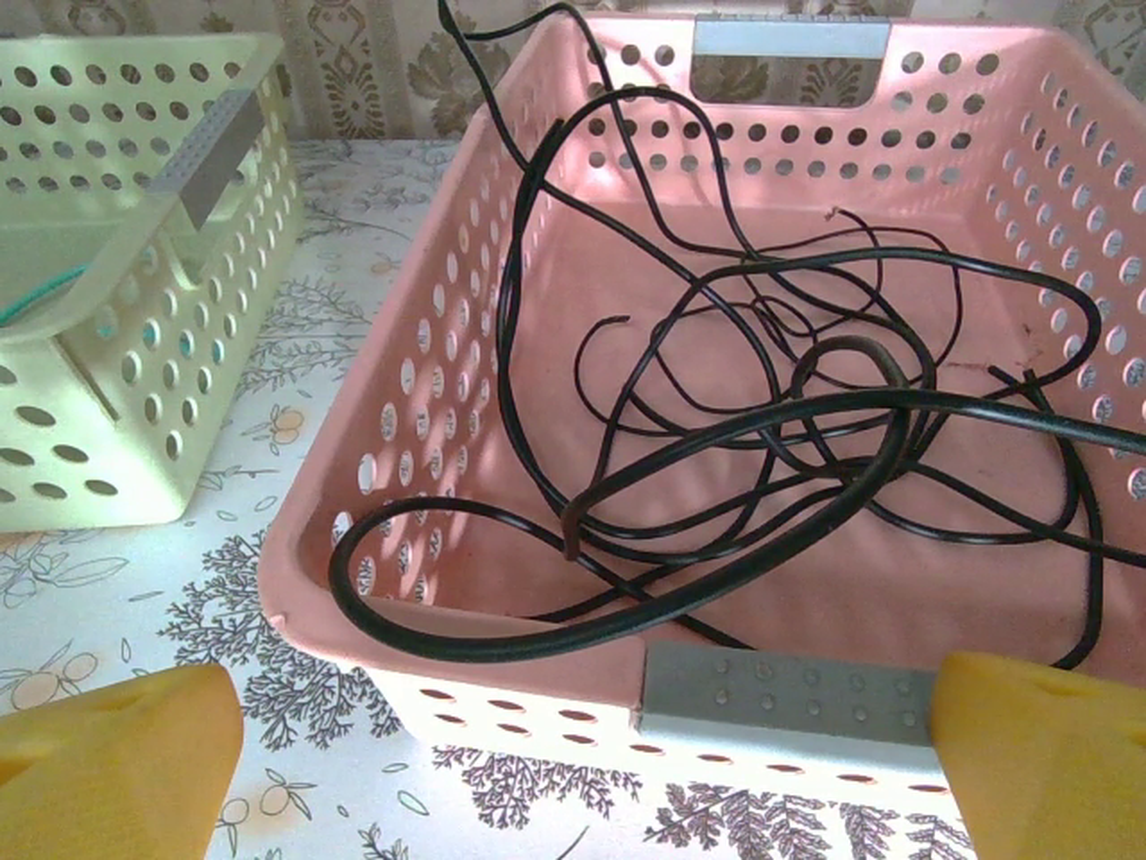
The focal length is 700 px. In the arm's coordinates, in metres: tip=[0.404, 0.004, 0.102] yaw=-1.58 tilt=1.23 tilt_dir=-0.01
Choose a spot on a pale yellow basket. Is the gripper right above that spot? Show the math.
Pale yellow basket: pixel (185, 267)
Spot straight below the gripper: (588, 721)
Error right in the image ≈ -0.122 m
Error up in the image ≈ 0.151 m
Image right, in the arm's axes = (cos(yaw), sin(yaw)) = (cos(-1.58), sin(-1.58)) = (-0.009, -1.000)
Image up, in the arm's axes = (-sin(yaw), cos(yaw)) = (1.000, -0.009)
Move = error right × image right + error up × image up = -0.122 × (-0.009, -1.000) + 0.151 × (1.000, -0.009) = (0.152, 0.121) m
Target = tip + move = (0.404, 0.004) + (0.152, 0.121) = (0.556, 0.125) m
Length of the move = √(0.152² + 0.121²) = 0.194 m
Lined up (within 0.02 m)? 0.194 ≥ 0.02, so no
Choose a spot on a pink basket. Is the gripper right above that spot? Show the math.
Pink basket: pixel (1021, 135)
Spot straight below the gripper: (588, 721)
Error right in the image ≈ 0.184 m
Error up in the image ≈ 0.242 m
Image right, in the arm's axes = (cos(yaw), sin(yaw)) = (cos(-1.58), sin(-1.58)) = (-0.009, -1.000)
Image up, in the arm's axes = (-sin(yaw), cos(yaw)) = (1.000, -0.009)
Move = error right × image right + error up × image up = 0.184 × (-0.009, -1.000) + 0.242 × (1.000, -0.009) = (0.240, -0.186) m
Target = tip + move = (0.404, 0.004) + (0.240, -0.186) = (0.644, -0.182) m
Length of the move = √(0.240² + (-0.186)²) = 0.304 m
Lined up (within 0.02 m)? 0.304 ≥ 0.02, so no
